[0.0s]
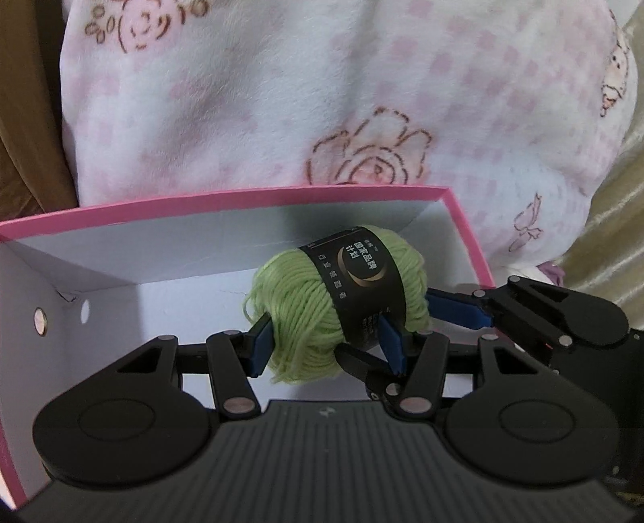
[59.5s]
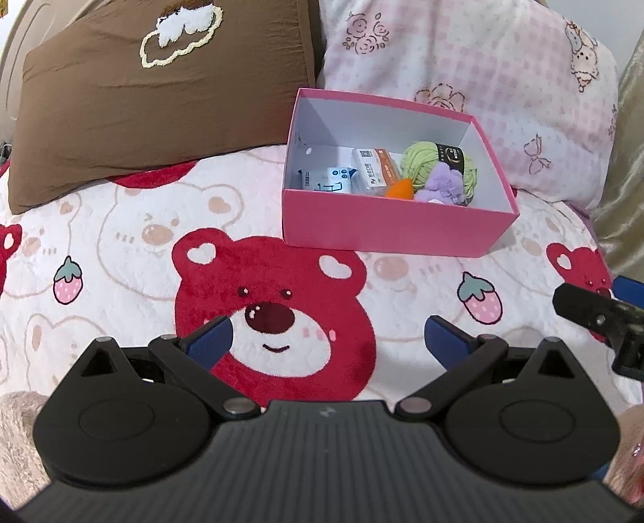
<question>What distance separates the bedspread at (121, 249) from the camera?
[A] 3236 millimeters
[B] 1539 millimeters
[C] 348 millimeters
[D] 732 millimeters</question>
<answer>[C]</answer>
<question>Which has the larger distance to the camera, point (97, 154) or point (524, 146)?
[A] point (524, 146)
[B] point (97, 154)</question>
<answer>[A]</answer>
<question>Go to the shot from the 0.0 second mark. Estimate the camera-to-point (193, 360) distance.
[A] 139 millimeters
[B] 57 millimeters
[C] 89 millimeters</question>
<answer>[C]</answer>
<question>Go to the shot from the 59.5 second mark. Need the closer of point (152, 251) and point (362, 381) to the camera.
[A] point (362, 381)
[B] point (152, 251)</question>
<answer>[A]</answer>
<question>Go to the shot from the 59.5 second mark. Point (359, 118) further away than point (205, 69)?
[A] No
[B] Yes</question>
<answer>[B]</answer>
